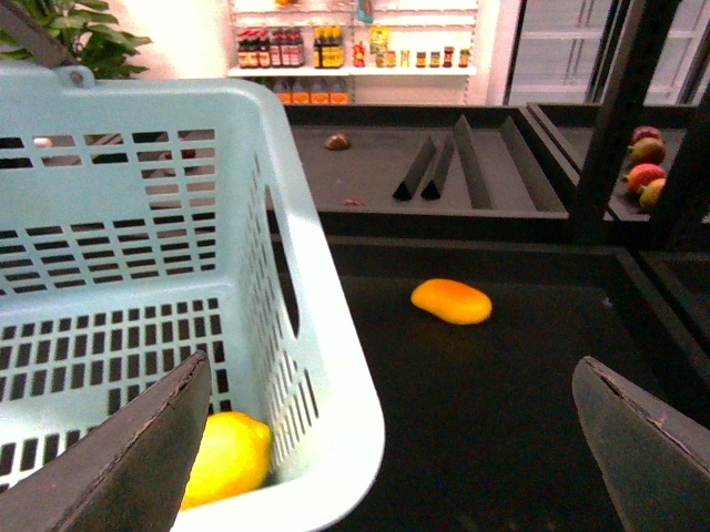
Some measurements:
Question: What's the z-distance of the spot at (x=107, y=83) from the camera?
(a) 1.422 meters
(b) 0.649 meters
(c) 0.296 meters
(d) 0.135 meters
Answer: c

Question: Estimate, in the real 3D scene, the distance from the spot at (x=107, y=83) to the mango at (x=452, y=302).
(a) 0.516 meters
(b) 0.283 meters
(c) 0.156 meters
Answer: a

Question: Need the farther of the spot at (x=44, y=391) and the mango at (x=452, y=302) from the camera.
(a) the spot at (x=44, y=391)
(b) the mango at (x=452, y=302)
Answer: b

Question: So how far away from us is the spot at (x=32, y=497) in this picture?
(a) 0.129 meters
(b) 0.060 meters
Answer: b

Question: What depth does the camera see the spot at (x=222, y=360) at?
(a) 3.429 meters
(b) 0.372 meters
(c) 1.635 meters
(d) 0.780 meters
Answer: b

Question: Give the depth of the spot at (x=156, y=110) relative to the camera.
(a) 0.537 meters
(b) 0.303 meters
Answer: b

